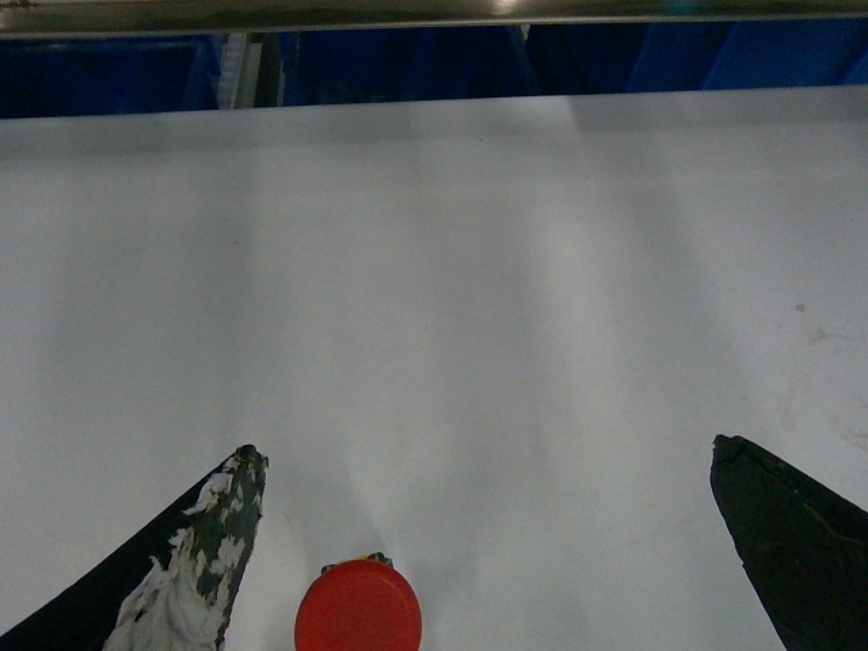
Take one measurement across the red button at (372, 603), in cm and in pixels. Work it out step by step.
Actual size: about 3.3 cm
Edge pixels: (301, 603), (418, 603)
Size in pixels = 418 - 301 = 117 px
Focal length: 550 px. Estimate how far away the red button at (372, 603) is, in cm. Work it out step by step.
Distance from the camera = focal length * actual size / size in pixels = 550 * 3.3 / 117 = 15.5 cm
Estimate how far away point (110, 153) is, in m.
0.318
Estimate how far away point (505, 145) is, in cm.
33.8
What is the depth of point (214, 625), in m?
0.082
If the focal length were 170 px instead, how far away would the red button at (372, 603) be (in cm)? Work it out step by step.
Distance from the camera = focal length * actual size / size in pixels = 170 * 3.3 / 117 = 4.8 cm
